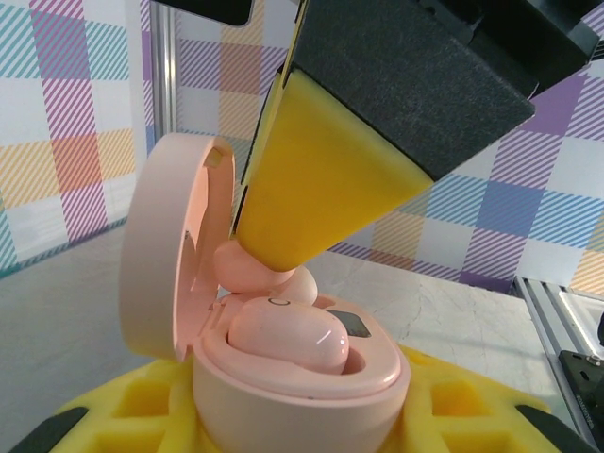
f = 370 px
[request] Which is nearest the camera out of pixel (x=395, y=239) and the pink charging case at (x=302, y=387)? Answer in a sentence.
[reply] Between pixel (x=395, y=239) and the pink charging case at (x=302, y=387), the one closer to the camera is the pink charging case at (x=302, y=387).
[request] Which is closer: pixel (x=192, y=85), pixel (x=109, y=75)? Answer in a sentence.
[reply] Between pixel (x=192, y=85) and pixel (x=109, y=75), the one closer to the camera is pixel (x=109, y=75).
[request] Find the distance between pixel (x=25, y=416) and the camera. Answer in a sentence.
[reply] The camera is separated from pixel (x=25, y=416) by 32.0 cm.
[request] How far from the camera would you say pixel (x=298, y=192) is? Answer in a sentence.
[reply] The z-distance from the camera to pixel (x=298, y=192) is 7.3 cm.
[request] The pink charging case at (x=302, y=387) to pixel (x=532, y=19), how far? Answer in a sentence.
[reply] The real-world distance between the pink charging case at (x=302, y=387) and pixel (x=532, y=19) is approximately 9.1 cm.
[request] Pixel (x=532, y=19) or pixel (x=90, y=257): which one is farther away from the camera? Answer in a sentence.
[reply] Between pixel (x=90, y=257) and pixel (x=532, y=19), the one that lies farther from the camera is pixel (x=90, y=257).
[request] What is the distance between pixel (x=109, y=75) and pixel (x=395, y=239), measured point to point? Answer in a sentence.
[reply] In the real scene, pixel (x=109, y=75) and pixel (x=395, y=239) are separated by 60.4 cm, point to point.
